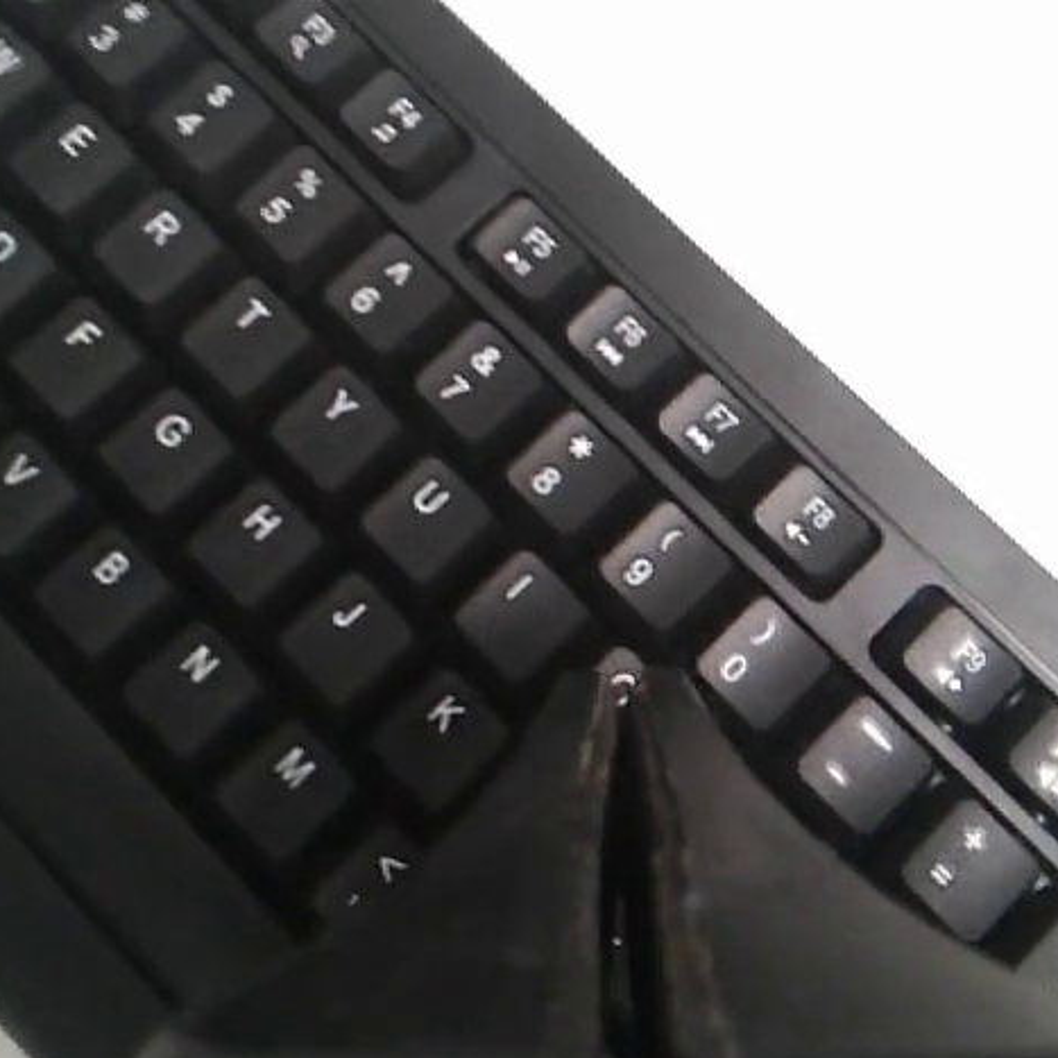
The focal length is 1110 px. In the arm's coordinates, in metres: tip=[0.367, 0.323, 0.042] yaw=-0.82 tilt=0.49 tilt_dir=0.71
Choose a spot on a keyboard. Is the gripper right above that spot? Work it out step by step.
Keyboard: at (320, 417)
Going straight down, the gripper lands at: (604, 778)
Offset right in the picture ~ -0.042 m
Offset up in the picture ~ 0.049 m
Picture right, in the arm's axes = (cos(yaw), sin(yaw)) = (cos(-0.82), sin(-0.82)) = (0.682, -0.731)
Picture up, in the arm's axes = (-sin(yaw), cos(yaw)) = (0.731, 0.682)
Move = offset right * picture right + offset up * picture up = -0.042 * (0.682, -0.731) + 0.049 * (0.731, 0.682) = (0.007, 0.064) m
Goal = tip + move = (0.367, 0.323) + (0.007, 0.064) = (0.374, 0.387) m
Length of the move = sqrt(0.007**2 + 0.064**2) = 0.064 m
Lined up (within 0.02 m)? 0.064 >= 0.02, so no
